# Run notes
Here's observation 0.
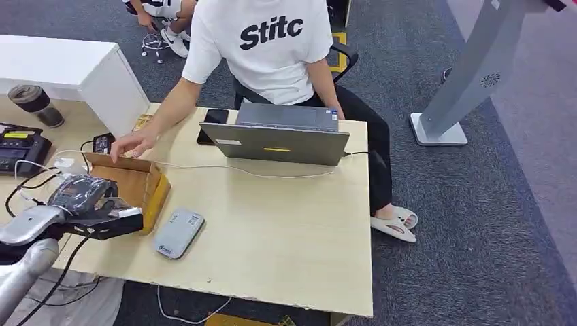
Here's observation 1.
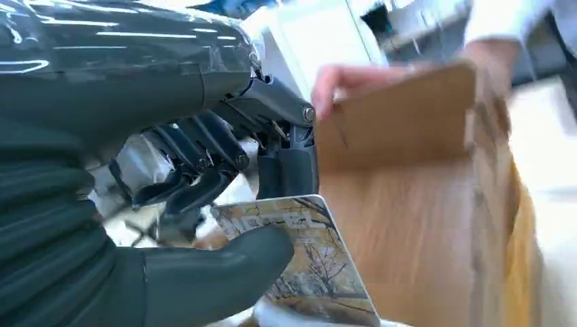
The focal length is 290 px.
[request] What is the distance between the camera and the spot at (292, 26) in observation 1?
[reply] That's 0.404 m.
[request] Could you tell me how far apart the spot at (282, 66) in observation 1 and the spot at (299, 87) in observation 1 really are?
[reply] Close to 0.035 m.
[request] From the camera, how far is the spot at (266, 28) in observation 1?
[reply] That's 0.374 m.
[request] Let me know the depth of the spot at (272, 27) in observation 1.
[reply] It's roughly 0.376 m from the lens.
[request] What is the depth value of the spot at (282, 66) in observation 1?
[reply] About 0.383 m from the camera.
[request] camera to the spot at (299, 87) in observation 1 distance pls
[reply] Its depth is about 0.387 m.
